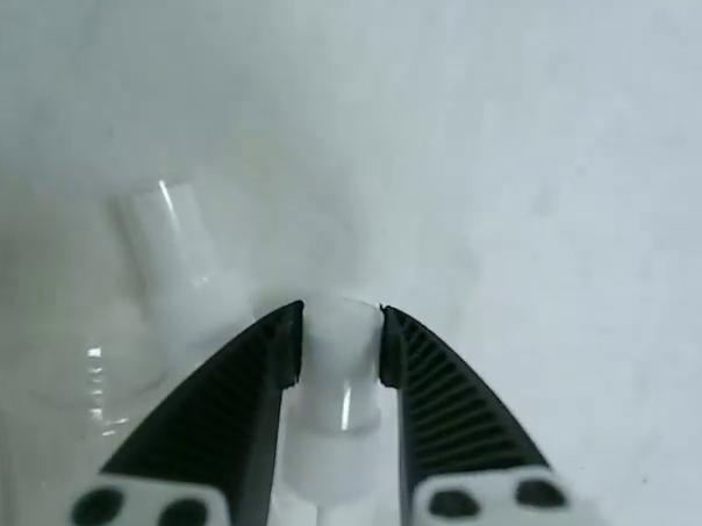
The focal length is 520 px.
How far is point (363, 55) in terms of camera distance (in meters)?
0.118

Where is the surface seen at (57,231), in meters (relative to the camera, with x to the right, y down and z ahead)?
(-0.072, -0.008, 0.130)

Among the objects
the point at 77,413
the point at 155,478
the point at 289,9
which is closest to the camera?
the point at 155,478

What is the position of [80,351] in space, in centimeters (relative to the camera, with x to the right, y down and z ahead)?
(-7.1, 2.3, 13.9)

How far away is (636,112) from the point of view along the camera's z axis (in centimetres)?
12.1

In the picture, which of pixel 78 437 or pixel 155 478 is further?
pixel 78 437

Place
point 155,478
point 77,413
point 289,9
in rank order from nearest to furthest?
point 155,478 → point 289,9 → point 77,413

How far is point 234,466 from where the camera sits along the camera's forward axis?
0.280 ft

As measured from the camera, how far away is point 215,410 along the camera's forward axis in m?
0.097

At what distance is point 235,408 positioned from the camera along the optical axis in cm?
9.8

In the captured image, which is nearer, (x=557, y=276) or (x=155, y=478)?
(x=155, y=478)

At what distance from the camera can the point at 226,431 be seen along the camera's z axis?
92 millimetres

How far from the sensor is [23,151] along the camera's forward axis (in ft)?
0.410

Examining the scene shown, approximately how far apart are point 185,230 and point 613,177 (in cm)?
10.4

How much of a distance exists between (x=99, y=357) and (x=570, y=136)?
0.131m

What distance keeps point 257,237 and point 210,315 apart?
2.4cm

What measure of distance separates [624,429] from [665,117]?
84 millimetres

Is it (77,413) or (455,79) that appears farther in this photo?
(77,413)

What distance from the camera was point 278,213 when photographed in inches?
5.06

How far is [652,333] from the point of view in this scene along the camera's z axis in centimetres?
13.7

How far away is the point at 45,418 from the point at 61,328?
28mm

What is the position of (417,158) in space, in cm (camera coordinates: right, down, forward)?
(1.6, -2.5, 12.4)

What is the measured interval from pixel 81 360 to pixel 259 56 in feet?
0.297
